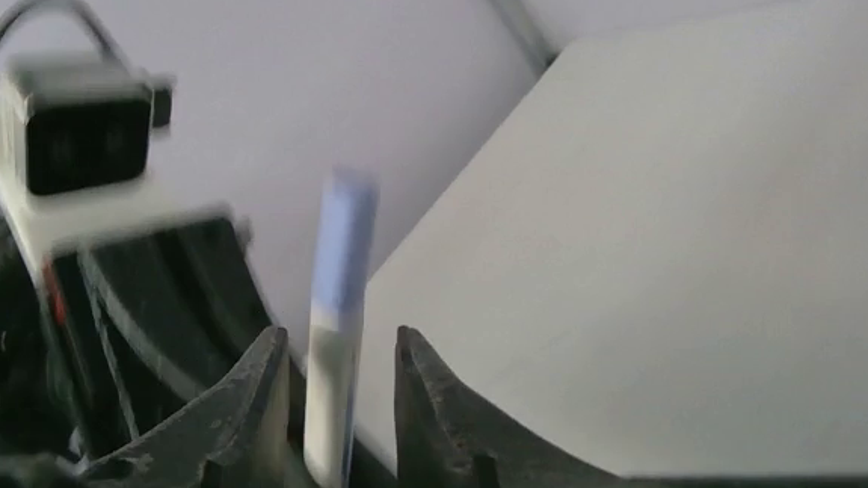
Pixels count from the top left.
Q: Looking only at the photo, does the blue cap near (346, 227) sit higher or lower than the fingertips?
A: The blue cap near (346, 227) is higher in the photo.
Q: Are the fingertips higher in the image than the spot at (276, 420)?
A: Yep.
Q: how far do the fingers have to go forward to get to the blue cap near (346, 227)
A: About 1.3 centimeters, forward only.
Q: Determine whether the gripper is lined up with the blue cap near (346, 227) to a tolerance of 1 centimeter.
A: nope
